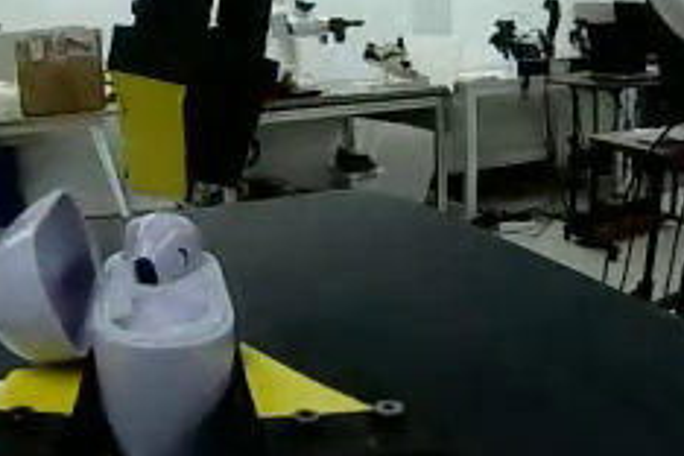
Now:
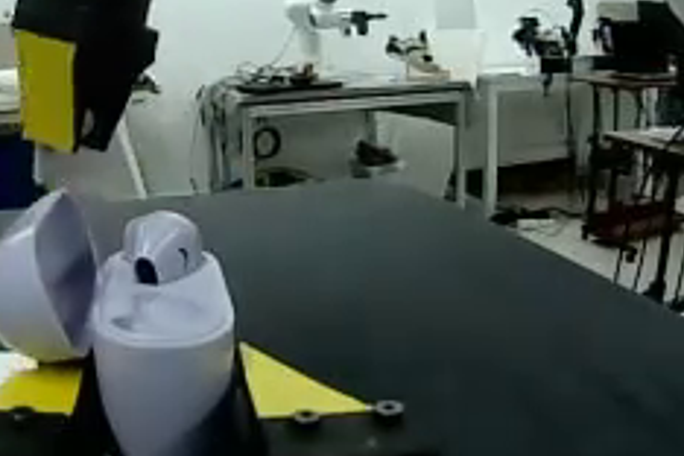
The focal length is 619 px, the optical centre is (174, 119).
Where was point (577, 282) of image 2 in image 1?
[567, 282]
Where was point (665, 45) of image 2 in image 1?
[645, 45]
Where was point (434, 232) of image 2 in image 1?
[425, 236]
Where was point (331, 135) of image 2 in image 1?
[310, 143]
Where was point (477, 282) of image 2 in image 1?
[478, 292]
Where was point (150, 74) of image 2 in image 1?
hidden
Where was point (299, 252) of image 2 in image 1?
[296, 267]
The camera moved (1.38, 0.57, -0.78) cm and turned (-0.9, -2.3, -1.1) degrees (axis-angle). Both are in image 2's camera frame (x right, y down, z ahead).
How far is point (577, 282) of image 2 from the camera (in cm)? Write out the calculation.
Same point in image 1: (567, 282)
Lens distortion: too large to triangulate
Depth ≈ 35.1 cm
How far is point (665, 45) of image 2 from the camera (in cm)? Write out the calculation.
Same point in image 1: (645, 45)
Lens distortion: too large to triangulate
Depth ≈ 226.1 cm
